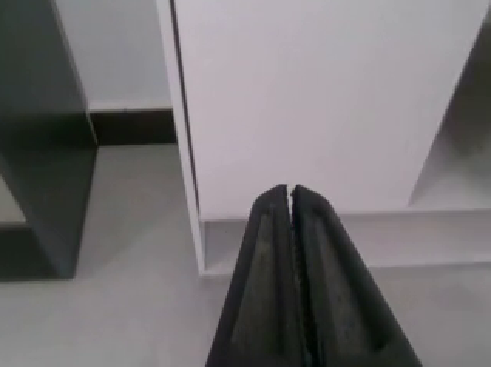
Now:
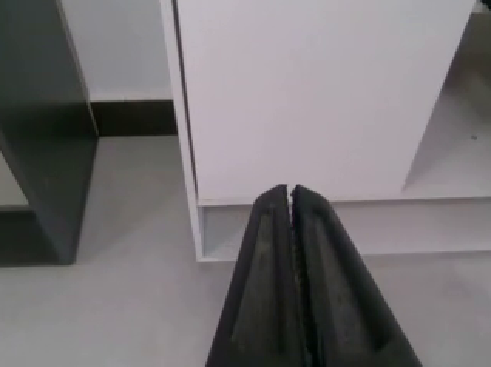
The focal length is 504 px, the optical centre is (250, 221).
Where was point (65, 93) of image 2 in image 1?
[63, 103]
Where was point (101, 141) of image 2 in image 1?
[100, 152]
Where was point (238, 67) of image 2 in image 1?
[241, 81]
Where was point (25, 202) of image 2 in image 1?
[22, 218]
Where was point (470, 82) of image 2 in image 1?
[477, 92]
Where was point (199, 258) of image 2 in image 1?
[201, 271]
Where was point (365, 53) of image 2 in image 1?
[372, 66]
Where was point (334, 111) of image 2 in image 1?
[339, 125]
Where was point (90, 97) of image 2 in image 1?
[89, 107]
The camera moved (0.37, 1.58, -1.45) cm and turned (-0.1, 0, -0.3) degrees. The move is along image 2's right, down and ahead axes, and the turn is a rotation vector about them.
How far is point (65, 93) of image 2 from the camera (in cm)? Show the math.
In image 1: (63, 103)
Lens distortion: small
Without the rotation = (63, 103) rotated by (0.1, 0, 0.3) degrees = (64, 101)
Shift in y = 101 - 93 = 8 px, too small to triangulate
Depth ≈ 69.6 cm
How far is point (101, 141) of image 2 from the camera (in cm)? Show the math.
In image 1: (100, 152)
Lens distortion: small
Without the rotation = (100, 152) rotated by (0.1, 0, 0.3) degrees = (100, 150)
Shift in y = 150 - 141 = 9 px, too small to triangulate
Depth ≈ 85.6 cm
